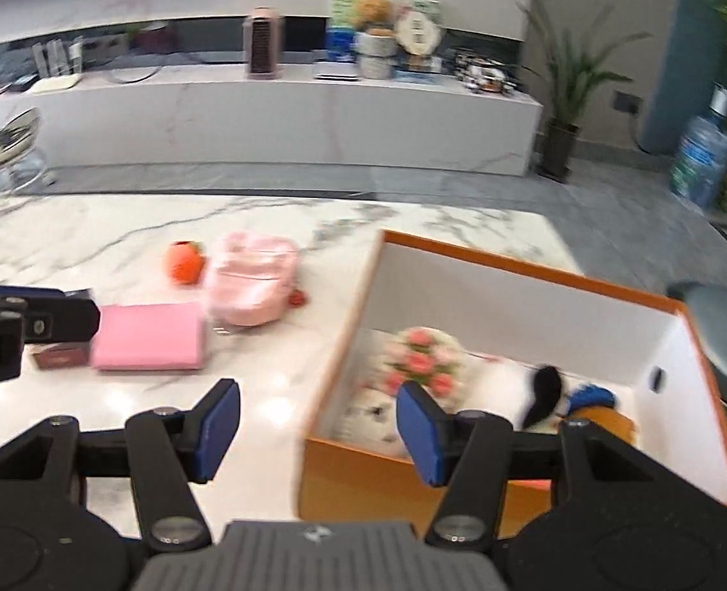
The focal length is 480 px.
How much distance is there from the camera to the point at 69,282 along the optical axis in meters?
0.48

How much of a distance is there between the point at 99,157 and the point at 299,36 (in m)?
0.86

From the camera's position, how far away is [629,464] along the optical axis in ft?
0.24

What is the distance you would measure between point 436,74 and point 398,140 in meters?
0.33

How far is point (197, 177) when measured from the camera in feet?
4.99

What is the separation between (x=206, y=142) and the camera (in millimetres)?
1541

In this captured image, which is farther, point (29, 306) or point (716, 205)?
point (716, 205)

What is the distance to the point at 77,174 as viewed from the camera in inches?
58.42

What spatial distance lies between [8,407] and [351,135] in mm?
1440

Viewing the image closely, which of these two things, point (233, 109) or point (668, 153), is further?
point (668, 153)

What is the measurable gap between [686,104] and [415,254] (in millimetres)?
2329

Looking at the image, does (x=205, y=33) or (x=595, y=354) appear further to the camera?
(x=205, y=33)

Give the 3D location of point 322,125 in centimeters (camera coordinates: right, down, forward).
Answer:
(-13.1, -57.2, 156.0)

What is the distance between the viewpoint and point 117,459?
0.08 meters

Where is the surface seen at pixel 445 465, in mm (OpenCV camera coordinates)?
(19, 37, 102)

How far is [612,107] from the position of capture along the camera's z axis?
1.89 metres

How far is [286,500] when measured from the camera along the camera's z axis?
1.077 feet
